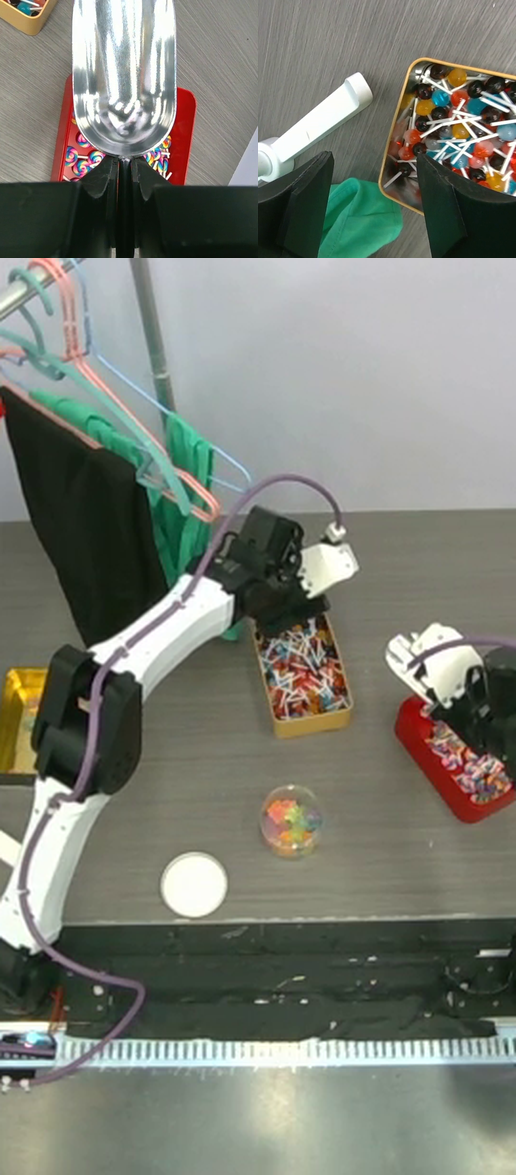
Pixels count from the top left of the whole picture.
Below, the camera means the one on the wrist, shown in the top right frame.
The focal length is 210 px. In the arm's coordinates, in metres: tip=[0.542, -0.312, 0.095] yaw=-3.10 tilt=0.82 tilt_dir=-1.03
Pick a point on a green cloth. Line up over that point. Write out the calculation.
Green cloth: at (363, 215)
Going straight down, the gripper lands at: (391, 145)
Error right in the picture ≈ -0.016 m
Error up in the picture ≈ -0.057 m
Picture right, in the arm's axes = (cos(yaw), sin(yaw)) = (cos(-3.10), sin(-3.10)) = (-0.999, -0.042)
Picture up, in the arm's axes = (-sin(yaw), cos(yaw)) = (0.042, -0.999)
Move = error right × picture right + error up × picture up = -0.016 × (-0.999, -0.042) + (-0.057) × (0.042, -0.999) = (0.014, 0.058) m
New position = tip + move = (0.542, -0.312) + (0.014, 0.058) = (0.556, -0.254) m
Distance to move = √(0.014² + 0.058²) = 0.060 m
Lined up already (within 0.02 m)? 0.060 ≥ 0.02, so no
